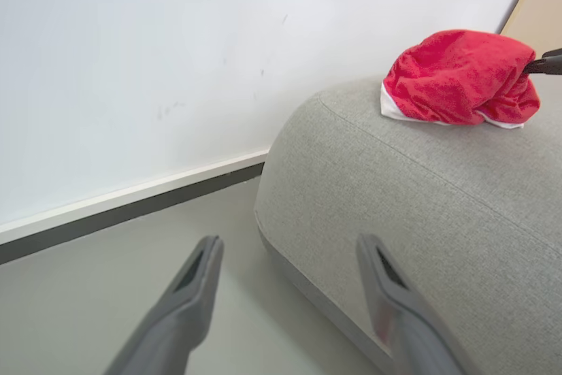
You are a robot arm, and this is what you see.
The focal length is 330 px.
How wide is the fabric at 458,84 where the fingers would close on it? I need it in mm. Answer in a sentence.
Side to side, the width of the fabric at 458,84 is about 104mm.
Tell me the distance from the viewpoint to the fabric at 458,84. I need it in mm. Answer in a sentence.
The fabric at 458,84 sits 331mm from the camera.
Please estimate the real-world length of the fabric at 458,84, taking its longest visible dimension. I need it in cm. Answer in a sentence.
The longest measurement of the fabric at 458,84 is around 15.3cm.
